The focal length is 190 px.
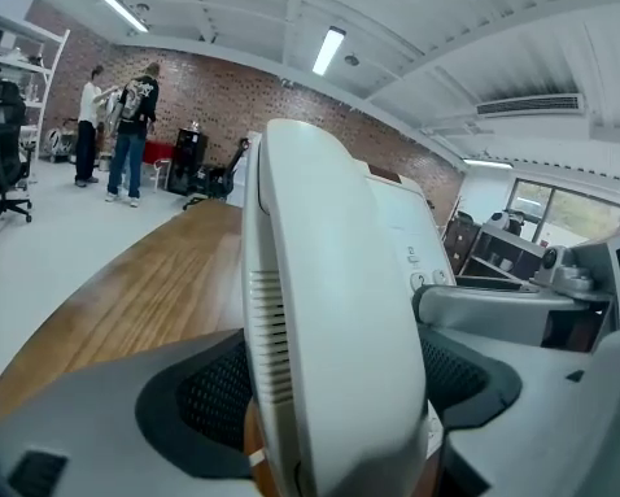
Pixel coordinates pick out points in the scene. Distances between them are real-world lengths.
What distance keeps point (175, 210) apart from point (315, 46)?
9.933 feet

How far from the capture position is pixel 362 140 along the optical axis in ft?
10.80

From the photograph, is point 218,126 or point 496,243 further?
point 218,126

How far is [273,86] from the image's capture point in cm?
271.2

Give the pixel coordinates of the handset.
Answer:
(331, 335)

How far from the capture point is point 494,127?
65.28 inches

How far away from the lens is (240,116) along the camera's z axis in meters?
2.86

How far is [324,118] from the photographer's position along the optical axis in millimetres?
3052

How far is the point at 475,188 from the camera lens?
141.06 inches

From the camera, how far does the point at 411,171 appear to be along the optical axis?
366.4 centimetres

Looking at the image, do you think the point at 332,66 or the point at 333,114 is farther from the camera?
the point at 333,114

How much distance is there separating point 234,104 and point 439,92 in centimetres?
331.1

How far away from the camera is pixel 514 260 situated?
3.487 ft

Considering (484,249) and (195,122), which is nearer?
(484,249)

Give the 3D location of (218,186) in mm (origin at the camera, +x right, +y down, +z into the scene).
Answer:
(-1216, -786, 2420)

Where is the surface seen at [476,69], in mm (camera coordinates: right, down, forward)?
(1813, -2003, 1154)

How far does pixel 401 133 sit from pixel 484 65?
2.29m

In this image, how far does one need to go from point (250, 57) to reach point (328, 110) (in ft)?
5.57
